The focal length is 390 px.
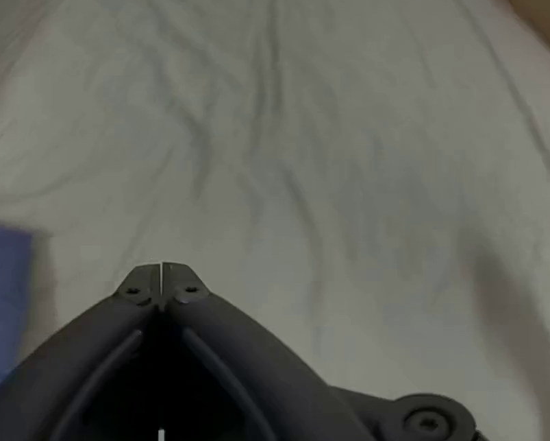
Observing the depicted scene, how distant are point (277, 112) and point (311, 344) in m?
0.284

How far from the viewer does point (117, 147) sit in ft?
1.321

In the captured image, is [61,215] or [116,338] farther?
[61,215]

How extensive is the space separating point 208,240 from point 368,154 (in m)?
0.232

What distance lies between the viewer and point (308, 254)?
394 millimetres

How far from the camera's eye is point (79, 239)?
337 millimetres

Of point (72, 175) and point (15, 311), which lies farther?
point (72, 175)

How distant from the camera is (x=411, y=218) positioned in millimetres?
448

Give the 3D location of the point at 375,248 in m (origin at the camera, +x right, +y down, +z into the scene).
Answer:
(0.106, 0.033, 0.416)

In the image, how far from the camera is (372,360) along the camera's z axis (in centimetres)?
35.4

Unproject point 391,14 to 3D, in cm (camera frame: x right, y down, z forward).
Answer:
(26.8, -40.2, 73.0)

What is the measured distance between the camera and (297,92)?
0.519 metres

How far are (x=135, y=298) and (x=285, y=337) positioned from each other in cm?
27.0

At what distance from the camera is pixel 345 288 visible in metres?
0.384

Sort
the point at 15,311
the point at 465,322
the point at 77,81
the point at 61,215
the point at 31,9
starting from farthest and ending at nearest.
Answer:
the point at 31,9 > the point at 77,81 > the point at 465,322 > the point at 61,215 > the point at 15,311

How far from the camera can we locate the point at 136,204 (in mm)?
373

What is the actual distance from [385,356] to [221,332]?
317 mm

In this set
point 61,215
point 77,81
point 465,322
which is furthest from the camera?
point 77,81

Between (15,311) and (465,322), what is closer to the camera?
(15,311)

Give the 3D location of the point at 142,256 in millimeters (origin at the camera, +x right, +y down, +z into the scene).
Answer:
(-118, 37, 348)

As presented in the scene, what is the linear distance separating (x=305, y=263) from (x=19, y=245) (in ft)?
0.895

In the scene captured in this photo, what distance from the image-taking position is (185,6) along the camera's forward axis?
1.930 feet

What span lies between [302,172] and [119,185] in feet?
0.662
